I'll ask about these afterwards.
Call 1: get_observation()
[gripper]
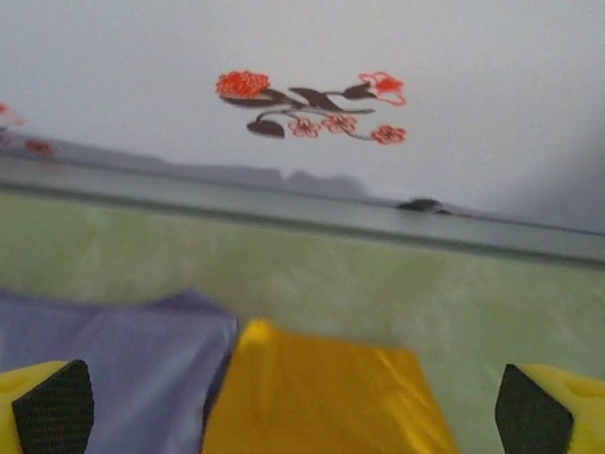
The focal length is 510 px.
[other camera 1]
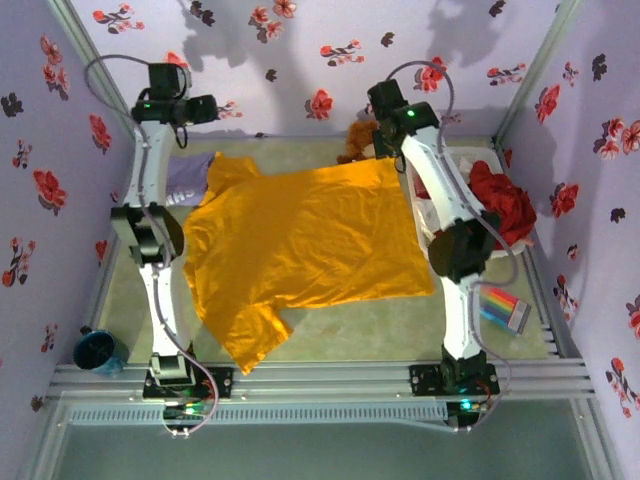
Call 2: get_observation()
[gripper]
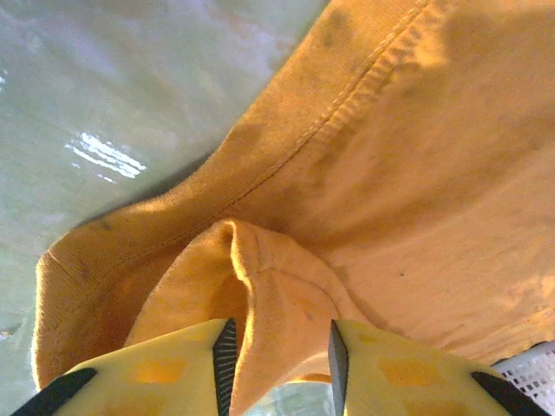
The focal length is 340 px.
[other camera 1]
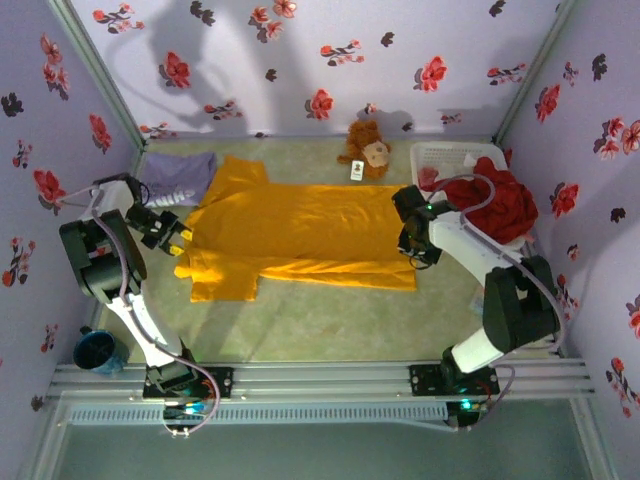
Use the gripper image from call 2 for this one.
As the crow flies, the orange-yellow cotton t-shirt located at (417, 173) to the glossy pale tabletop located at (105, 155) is 117 mm.
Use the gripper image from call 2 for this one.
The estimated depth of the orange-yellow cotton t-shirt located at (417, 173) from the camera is 142 mm.
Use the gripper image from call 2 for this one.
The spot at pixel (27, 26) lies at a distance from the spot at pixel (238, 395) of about 110 mm.
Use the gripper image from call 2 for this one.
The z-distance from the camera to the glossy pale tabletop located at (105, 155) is 96 mm.
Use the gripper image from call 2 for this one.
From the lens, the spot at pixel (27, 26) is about 70 mm away.
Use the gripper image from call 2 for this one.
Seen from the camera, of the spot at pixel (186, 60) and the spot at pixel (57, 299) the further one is the spot at pixel (57, 299).
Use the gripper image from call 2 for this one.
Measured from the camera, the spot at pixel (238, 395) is 105 mm away.
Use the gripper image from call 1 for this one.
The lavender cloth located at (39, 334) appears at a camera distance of 291 mm.
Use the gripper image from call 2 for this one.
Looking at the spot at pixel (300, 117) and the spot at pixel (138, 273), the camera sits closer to the spot at pixel (300, 117).
